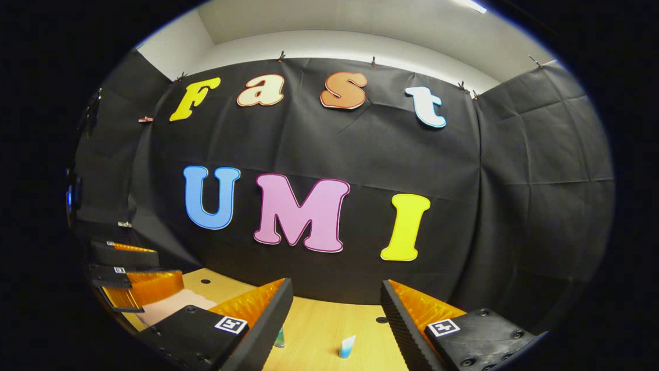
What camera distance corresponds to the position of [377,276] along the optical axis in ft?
2.15

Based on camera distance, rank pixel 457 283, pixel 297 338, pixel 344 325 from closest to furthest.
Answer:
1. pixel 297 338
2. pixel 344 325
3. pixel 457 283

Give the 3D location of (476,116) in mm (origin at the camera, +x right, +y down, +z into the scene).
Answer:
(831, -479, 747)

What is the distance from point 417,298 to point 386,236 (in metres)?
0.61

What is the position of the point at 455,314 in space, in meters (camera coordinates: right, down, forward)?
(0.072, 0.082, 0.062)

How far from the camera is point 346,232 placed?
2.220 ft

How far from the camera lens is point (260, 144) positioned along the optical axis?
29.39 inches

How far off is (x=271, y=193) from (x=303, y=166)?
0.575 ft

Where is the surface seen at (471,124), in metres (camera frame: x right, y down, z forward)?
(0.722, -0.382, 0.710)

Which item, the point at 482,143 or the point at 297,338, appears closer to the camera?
the point at 297,338

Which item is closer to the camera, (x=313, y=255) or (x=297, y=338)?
(x=297, y=338)

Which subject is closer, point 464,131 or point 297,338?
point 297,338

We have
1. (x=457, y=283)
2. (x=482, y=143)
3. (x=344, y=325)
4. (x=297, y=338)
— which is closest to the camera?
(x=297, y=338)

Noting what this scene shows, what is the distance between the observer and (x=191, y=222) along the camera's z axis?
74.5 cm

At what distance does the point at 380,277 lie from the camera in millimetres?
653

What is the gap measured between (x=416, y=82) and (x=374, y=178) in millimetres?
662

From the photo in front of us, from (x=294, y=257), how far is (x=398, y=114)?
81.9 cm

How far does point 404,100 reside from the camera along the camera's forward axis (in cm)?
73.2

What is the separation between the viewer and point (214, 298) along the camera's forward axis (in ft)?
1.87

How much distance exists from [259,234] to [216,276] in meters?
0.48

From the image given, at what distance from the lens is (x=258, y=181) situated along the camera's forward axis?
72.4cm

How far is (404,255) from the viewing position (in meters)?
0.65

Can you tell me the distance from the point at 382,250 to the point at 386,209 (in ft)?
0.60
